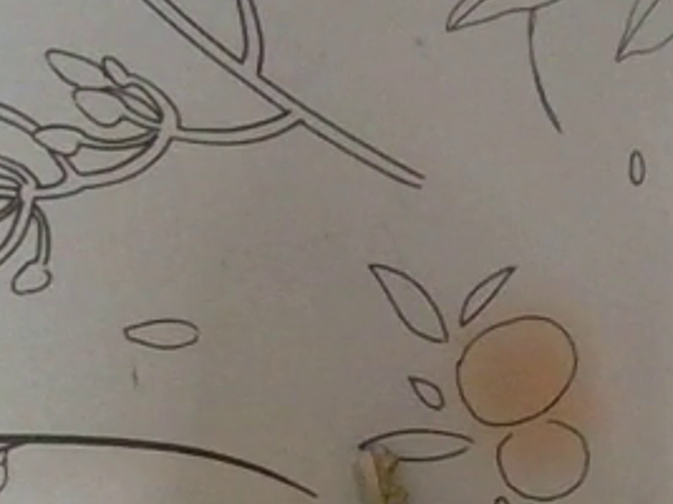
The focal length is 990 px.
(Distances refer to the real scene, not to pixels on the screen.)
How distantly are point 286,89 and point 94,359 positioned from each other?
0.03 metres

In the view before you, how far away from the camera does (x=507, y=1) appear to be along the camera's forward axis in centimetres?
9.7

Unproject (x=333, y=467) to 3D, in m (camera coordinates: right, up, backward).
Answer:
(0.000, -0.022, -0.099)

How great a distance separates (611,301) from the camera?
0.10 meters

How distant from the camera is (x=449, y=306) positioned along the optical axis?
3.89 inches

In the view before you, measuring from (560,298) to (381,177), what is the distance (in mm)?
22

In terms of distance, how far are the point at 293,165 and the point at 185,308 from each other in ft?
0.06

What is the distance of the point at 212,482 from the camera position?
0.10m

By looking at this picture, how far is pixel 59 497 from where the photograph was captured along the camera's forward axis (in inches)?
3.86

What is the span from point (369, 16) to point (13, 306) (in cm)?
4.4

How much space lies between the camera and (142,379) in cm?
9.8

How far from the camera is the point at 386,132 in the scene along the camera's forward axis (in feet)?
0.32

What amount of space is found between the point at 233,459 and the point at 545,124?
0.150ft

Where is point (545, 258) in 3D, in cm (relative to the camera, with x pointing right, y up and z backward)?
(2.1, -0.1, -9.9)

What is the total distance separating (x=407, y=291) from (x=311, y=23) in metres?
0.03

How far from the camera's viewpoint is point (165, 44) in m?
0.10

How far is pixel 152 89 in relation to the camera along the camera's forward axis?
0.314 ft

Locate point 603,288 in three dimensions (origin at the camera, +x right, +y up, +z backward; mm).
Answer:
(28, -4, -100)
